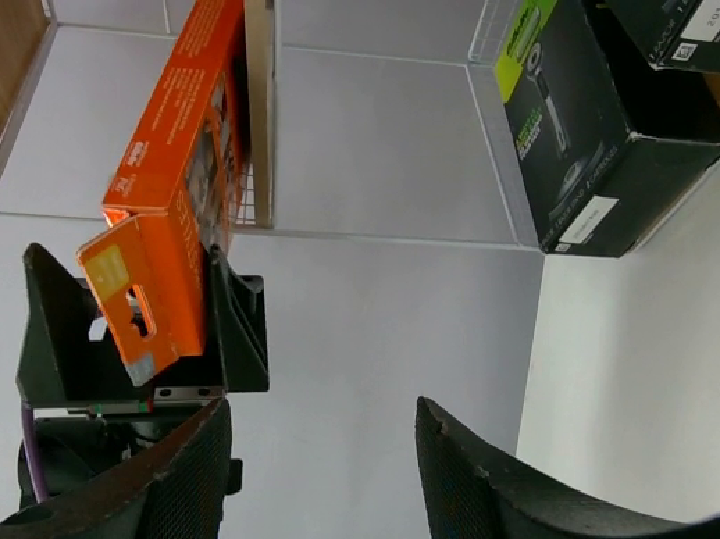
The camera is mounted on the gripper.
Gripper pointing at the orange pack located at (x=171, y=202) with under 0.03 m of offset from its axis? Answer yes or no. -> no
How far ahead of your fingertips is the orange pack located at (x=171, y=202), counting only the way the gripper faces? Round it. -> 8 cm more.
